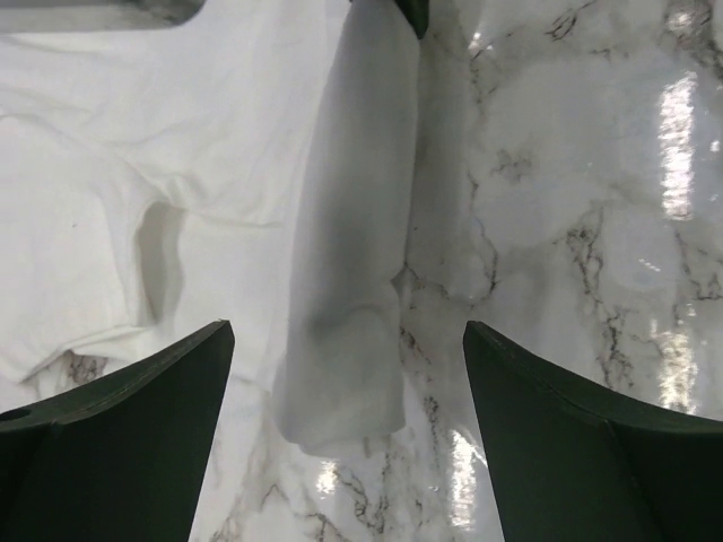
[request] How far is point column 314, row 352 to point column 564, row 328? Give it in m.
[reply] Approximately 0.103 m
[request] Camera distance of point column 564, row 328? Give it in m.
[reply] Approximately 0.180 m
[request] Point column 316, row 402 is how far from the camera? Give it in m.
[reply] Approximately 0.153 m
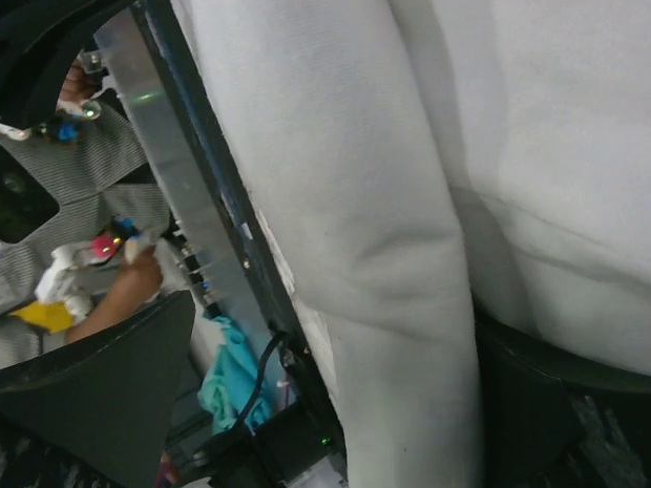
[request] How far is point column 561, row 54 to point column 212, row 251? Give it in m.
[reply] Approximately 0.545 m
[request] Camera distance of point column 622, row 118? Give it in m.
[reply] Approximately 0.074 m
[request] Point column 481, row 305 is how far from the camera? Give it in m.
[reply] Approximately 0.125 m
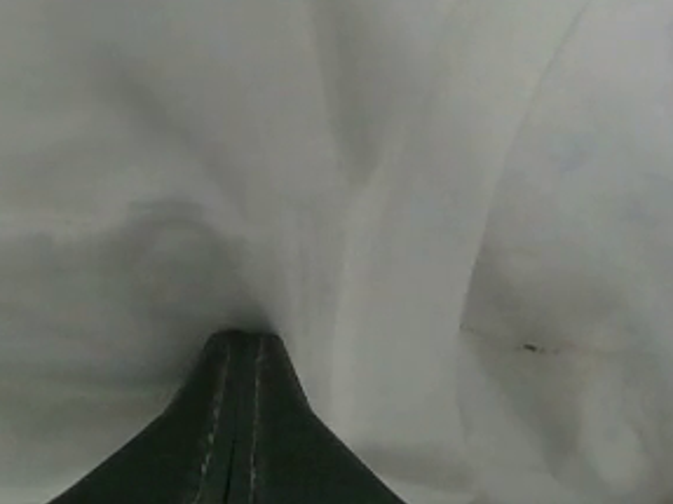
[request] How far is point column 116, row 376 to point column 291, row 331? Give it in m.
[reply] Approximately 0.030 m
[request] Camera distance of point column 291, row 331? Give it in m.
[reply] Approximately 0.155 m
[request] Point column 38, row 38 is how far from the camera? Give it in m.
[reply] Approximately 0.121 m
